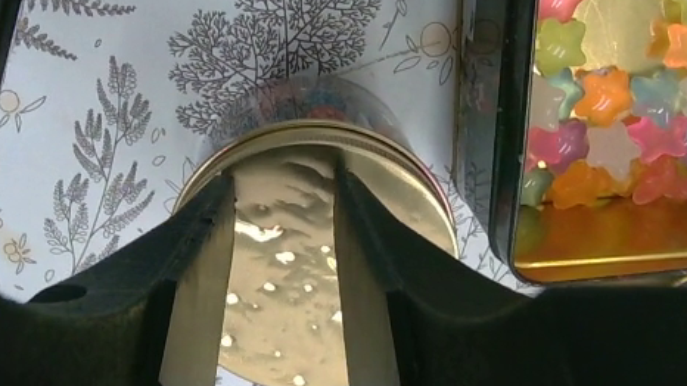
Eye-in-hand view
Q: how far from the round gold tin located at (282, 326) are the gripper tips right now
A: 4.6 cm.
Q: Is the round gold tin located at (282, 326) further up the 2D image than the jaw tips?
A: No.
